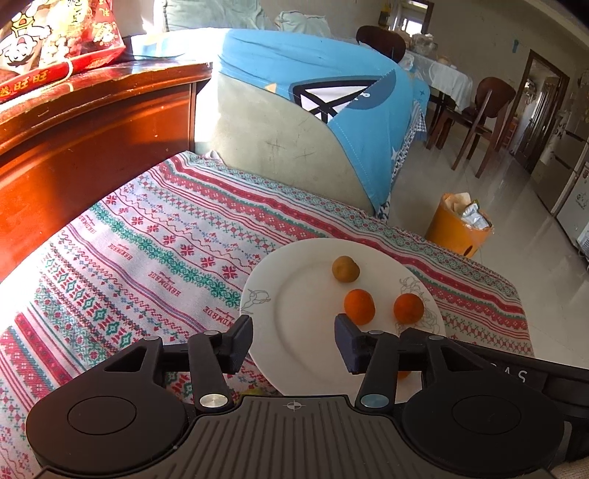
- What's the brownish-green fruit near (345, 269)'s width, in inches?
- around 1.0 in
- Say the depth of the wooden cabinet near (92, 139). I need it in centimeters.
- around 23.1 cm
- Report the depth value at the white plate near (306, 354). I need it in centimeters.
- around 21.6 cm
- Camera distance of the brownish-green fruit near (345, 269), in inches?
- around 10.6 in
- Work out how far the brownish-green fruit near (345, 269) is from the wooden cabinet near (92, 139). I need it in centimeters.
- around 32.0 cm
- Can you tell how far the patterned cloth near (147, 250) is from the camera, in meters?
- around 0.262 m
